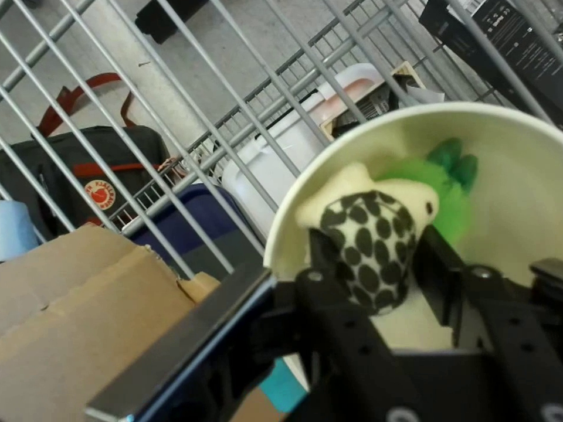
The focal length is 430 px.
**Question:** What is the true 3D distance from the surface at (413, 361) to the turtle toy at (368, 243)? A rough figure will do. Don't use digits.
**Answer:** fifty-six millimetres

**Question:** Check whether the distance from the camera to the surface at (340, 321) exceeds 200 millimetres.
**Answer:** nope

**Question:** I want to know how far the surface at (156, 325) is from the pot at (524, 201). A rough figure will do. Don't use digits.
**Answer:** one hundred sixty-nine millimetres

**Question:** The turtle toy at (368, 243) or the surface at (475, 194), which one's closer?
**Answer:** the turtle toy at (368, 243)

